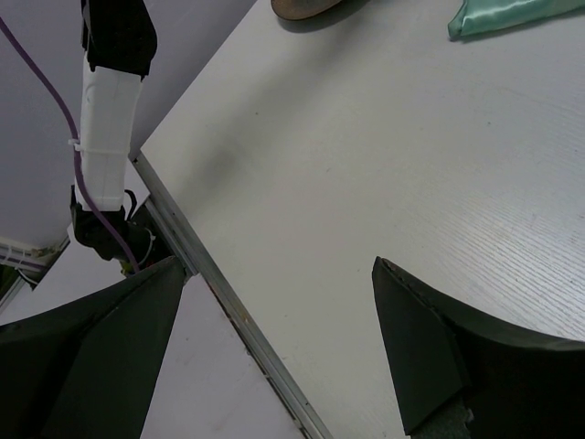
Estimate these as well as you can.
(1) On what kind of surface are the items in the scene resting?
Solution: They are resting on a plain, pale tabletop with a metallic strip along its edge.
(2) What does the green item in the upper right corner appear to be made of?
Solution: It appears to be made of a shiny, satin-like fabric.
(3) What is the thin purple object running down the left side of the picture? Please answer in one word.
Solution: Cable
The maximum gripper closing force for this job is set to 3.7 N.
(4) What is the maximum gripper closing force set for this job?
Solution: 3.7 N
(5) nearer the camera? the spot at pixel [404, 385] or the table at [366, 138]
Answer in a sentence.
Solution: Between the table at [366, 138] and the spot at pixel [404, 385], the nearer to the camera turns out to be the spot at pixel [404, 385].
